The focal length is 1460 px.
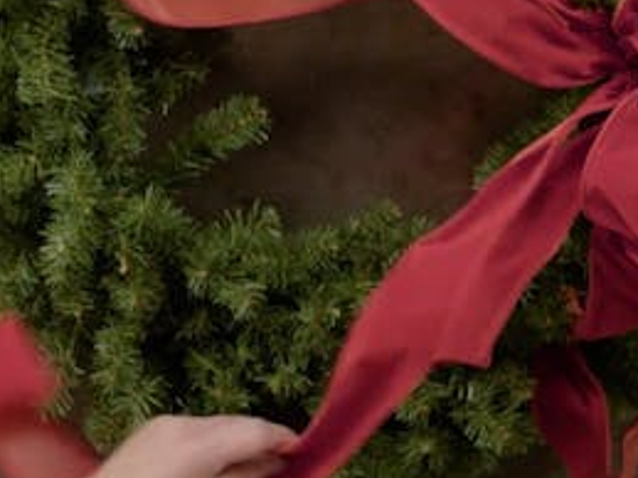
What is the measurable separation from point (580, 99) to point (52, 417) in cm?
53

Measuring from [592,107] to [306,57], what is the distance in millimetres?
369

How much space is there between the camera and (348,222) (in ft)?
4.22

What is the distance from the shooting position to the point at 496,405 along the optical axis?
1213mm

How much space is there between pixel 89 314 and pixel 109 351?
5 centimetres

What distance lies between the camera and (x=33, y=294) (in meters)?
1.24

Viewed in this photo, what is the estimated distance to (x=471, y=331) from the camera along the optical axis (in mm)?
1113

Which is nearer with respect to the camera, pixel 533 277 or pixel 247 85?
pixel 533 277

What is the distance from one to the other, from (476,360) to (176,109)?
0.45 m

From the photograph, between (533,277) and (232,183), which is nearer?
(533,277)

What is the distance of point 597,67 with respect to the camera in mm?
1145

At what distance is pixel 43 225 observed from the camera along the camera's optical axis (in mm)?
1261

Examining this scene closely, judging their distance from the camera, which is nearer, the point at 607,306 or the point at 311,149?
the point at 607,306

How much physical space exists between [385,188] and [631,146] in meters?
0.37

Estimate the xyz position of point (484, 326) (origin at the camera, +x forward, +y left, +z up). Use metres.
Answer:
(1.12, -0.13, -0.07)

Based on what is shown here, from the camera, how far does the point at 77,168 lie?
3.93 feet

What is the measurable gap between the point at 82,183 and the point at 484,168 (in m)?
0.34

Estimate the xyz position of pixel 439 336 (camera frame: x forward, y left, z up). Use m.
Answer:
(1.12, -0.09, -0.07)

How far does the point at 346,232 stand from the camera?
123 cm

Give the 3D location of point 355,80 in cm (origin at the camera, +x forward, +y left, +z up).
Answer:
(142, -4, 15)

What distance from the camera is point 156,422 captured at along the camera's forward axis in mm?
1077
